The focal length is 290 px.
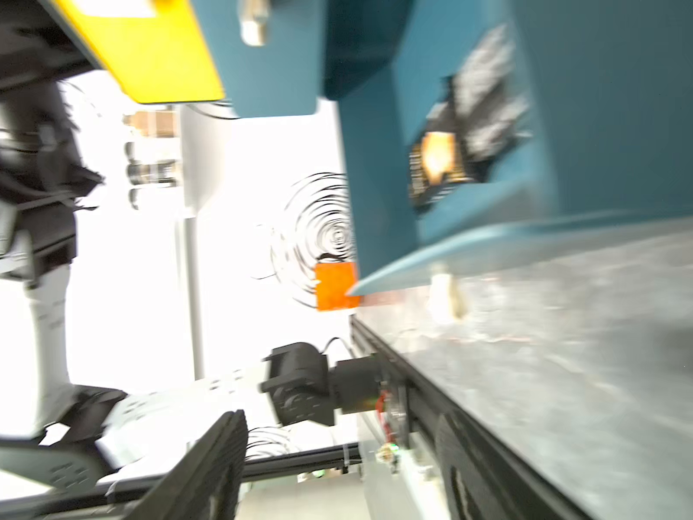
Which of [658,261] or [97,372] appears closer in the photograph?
[658,261]

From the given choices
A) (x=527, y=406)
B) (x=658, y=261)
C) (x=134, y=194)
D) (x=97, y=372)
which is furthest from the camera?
(x=97, y=372)

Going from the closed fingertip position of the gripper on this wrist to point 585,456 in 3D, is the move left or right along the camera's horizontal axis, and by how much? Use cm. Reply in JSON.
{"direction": "right", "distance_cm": 9.0}

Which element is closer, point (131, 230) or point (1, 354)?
point (1, 354)

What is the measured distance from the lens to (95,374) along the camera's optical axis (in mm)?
633

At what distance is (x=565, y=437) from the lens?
4.63 inches

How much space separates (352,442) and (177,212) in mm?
619

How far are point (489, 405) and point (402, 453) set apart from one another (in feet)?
0.658

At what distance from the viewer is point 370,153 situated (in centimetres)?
24.1

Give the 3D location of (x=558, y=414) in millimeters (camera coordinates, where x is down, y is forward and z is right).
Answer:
(59, 120, 86)

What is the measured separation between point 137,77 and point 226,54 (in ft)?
0.246

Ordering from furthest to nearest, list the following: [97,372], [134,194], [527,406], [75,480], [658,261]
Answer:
[97,372] > [134,194] > [75,480] > [527,406] > [658,261]

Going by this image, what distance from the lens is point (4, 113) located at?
0.203 metres

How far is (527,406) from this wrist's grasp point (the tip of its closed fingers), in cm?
9.6

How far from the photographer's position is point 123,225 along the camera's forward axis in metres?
0.651

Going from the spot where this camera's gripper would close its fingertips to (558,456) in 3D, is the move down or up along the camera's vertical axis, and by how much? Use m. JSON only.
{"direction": "down", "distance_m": 0.025}

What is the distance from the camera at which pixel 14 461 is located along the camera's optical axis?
0.301 m

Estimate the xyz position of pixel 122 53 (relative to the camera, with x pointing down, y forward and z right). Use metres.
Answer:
(-0.123, 0.182, -0.143)

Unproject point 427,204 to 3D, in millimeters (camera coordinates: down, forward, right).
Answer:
(-38, 217, 60)

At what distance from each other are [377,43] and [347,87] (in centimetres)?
3.7

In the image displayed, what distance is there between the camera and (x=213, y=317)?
67.1 cm

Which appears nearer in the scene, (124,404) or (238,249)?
(124,404)

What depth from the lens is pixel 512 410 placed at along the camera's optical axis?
0.148 m

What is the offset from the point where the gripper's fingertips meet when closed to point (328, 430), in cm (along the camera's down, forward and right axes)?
(32.6, 59.2, -4.2)

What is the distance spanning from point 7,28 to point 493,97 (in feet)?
0.957

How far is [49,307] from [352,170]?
1.183 ft

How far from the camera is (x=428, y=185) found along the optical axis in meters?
0.196
